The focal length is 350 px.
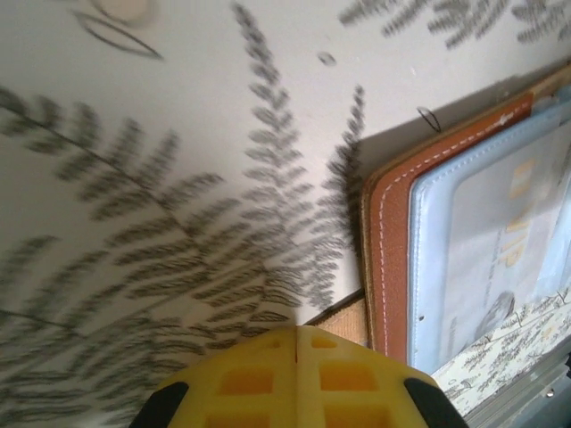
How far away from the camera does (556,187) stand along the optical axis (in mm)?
122

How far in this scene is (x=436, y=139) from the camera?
0.083 metres

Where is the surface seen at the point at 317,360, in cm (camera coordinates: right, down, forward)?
(0.6, 3.0, 7.1)

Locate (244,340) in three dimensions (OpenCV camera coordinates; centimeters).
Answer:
(-1.1, 3.1, 8.6)

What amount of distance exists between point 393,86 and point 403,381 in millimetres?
58

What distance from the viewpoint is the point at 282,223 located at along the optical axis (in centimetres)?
7.5

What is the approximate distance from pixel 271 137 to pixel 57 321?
0.050m

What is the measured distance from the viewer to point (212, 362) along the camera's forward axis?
0.238 ft

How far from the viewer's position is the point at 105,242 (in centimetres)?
5.8

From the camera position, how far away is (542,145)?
102 millimetres

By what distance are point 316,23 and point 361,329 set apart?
0.086m

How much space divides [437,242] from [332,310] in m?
0.035

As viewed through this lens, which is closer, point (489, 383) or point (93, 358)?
point (93, 358)

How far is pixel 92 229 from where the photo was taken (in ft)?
0.182

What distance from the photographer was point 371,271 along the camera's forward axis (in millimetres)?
89

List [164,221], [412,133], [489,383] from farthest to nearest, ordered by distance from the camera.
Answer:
1. [489,383]
2. [412,133]
3. [164,221]

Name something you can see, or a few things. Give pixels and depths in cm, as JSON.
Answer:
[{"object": "pale grey credit card", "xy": [500, 259], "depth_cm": 12.3}]
